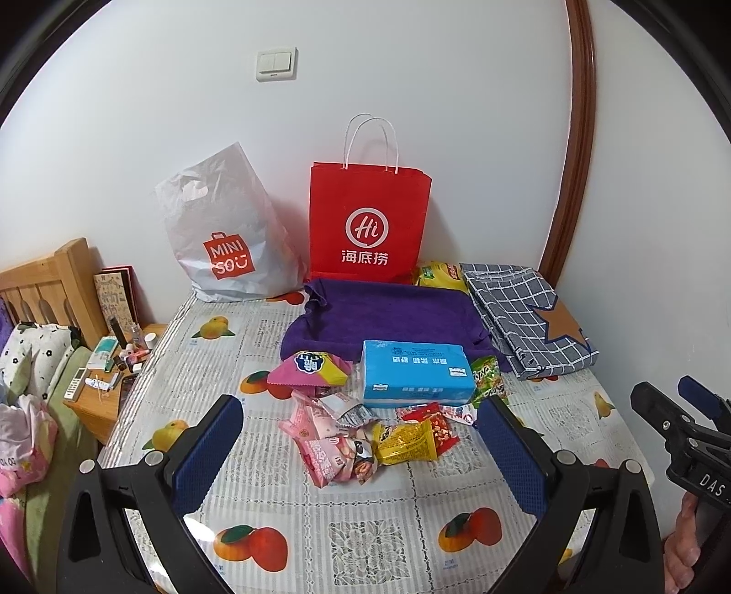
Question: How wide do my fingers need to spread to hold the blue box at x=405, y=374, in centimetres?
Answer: approximately 8.8 cm

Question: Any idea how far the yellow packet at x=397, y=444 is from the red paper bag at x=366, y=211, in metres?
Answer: approximately 0.412 m

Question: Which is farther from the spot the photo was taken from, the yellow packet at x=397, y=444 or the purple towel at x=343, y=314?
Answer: the purple towel

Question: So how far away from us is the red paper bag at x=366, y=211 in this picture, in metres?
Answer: approximately 0.514 m

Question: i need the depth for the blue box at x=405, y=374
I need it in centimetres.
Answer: approximately 36.1 cm

